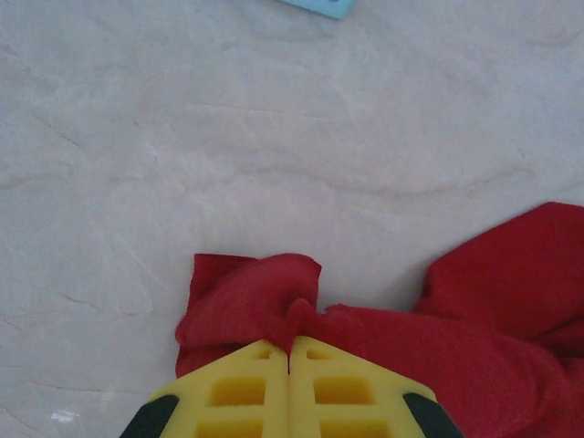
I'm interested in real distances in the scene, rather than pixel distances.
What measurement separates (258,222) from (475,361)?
0.530 feet

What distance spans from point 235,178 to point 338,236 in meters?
0.086

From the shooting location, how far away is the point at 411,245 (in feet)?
0.898

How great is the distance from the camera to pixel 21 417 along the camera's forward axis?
8.39 inches

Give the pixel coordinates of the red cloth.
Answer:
(275, 302)

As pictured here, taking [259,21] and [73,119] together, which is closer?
[73,119]

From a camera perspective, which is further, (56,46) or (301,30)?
(301,30)

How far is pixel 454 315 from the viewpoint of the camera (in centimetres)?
25.5

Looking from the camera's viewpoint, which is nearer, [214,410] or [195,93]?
[214,410]

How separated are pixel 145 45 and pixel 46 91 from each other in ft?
0.240

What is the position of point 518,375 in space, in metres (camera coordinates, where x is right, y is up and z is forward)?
(0.142, -0.095, 0.217)

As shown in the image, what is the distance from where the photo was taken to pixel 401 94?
28.8 cm

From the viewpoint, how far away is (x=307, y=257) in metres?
0.250

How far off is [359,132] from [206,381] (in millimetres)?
241

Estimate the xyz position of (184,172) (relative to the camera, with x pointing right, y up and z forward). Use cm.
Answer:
(-7.1, 3.3, 24.8)

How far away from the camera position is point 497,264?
10.95 inches

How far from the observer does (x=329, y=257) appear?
26.1 cm

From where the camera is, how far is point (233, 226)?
25.0 centimetres
